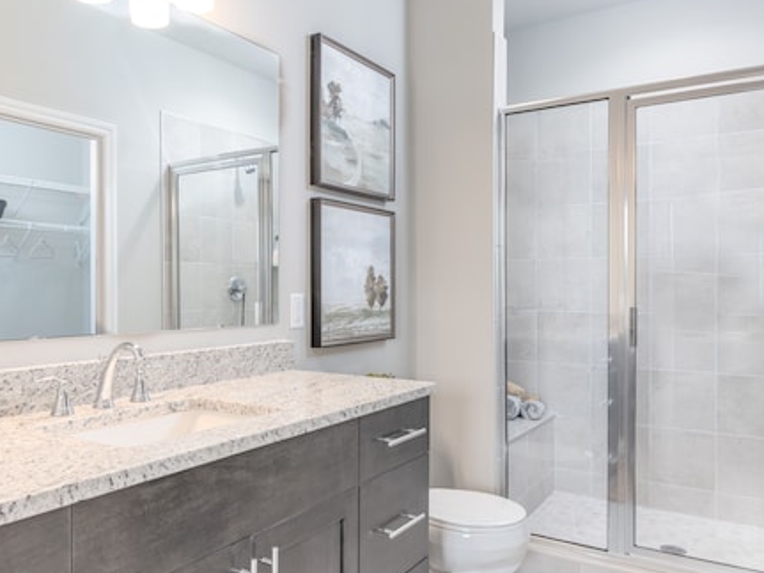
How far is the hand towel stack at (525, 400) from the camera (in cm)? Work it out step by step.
Edges: (506, 407), (546, 407)
True size ≈ 17.8 cm
Size in the image = 546 - 506 = 40 px
Focal length ≈ 640 px
Distance = focal length * true size / size in the image = 640 * 17.8 / 40 = 284.8 cm
